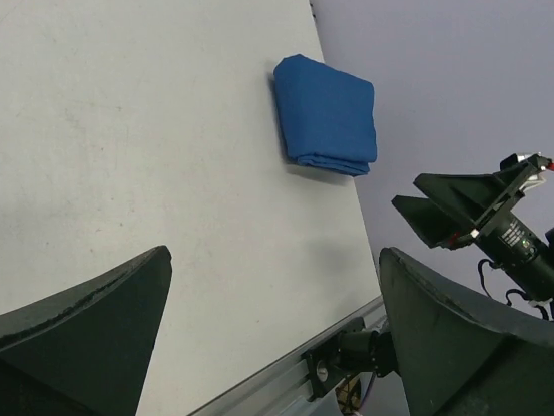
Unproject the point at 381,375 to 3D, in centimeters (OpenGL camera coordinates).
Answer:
(15.4, -24.7, -57.3)

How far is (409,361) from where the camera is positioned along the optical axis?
113mm

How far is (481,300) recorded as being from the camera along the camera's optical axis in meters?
0.090

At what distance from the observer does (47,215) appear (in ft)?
1.025

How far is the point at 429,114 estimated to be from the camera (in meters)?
0.842

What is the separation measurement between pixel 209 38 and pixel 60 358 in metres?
0.527

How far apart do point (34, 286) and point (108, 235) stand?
7.5cm

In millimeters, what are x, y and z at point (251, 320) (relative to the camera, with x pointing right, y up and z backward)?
(-30, -137, -484)

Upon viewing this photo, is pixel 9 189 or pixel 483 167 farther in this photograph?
pixel 483 167

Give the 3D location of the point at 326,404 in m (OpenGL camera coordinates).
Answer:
(0.072, -0.287, -0.571)

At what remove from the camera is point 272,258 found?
54.7 centimetres

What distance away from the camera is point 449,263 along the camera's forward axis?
0.829m

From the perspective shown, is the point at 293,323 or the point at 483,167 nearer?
the point at 293,323

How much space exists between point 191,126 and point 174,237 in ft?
0.452

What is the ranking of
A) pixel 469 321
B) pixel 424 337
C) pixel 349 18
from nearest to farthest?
pixel 469 321 < pixel 424 337 < pixel 349 18

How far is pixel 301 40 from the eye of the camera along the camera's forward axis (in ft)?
2.521

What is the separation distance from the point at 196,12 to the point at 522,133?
2.078 feet

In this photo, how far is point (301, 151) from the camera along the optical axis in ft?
2.003

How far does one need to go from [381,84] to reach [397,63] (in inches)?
2.22

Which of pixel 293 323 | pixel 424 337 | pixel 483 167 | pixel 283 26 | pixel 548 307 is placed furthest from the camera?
pixel 483 167

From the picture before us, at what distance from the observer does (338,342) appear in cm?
61.6

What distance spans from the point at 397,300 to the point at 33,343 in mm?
99

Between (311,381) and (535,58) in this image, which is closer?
(311,381)
